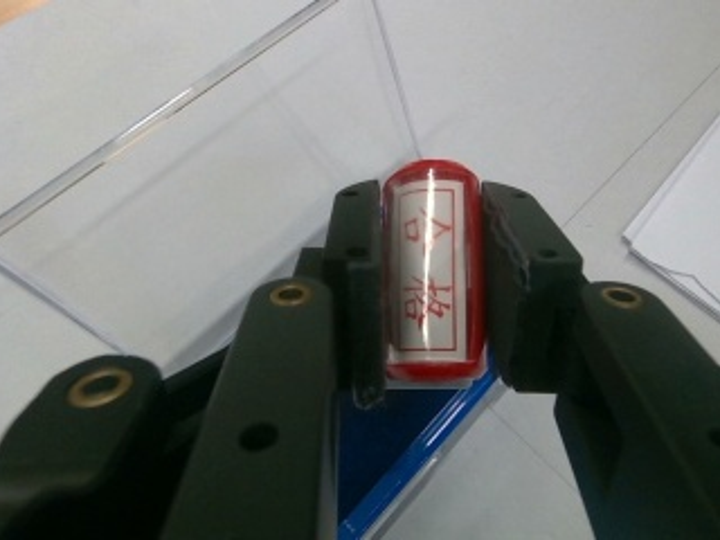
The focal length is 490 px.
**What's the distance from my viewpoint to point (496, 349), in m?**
0.096

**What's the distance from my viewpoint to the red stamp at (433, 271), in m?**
0.102

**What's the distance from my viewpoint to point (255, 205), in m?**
0.231

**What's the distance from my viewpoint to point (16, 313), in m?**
0.216

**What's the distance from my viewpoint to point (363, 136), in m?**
0.243

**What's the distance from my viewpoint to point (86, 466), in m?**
0.053

